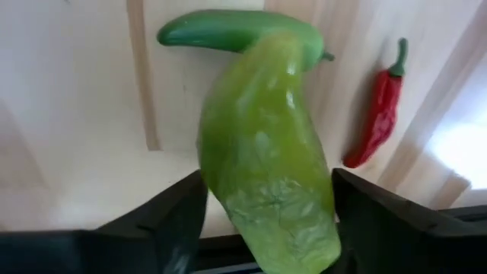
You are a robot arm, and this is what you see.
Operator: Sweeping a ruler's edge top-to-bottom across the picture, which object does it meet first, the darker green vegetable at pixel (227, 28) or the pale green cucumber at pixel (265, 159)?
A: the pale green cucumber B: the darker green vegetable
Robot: B
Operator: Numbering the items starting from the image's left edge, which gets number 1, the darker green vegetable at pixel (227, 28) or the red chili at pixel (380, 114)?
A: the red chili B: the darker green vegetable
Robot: B
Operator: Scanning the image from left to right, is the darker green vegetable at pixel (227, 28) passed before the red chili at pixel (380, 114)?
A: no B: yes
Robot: B
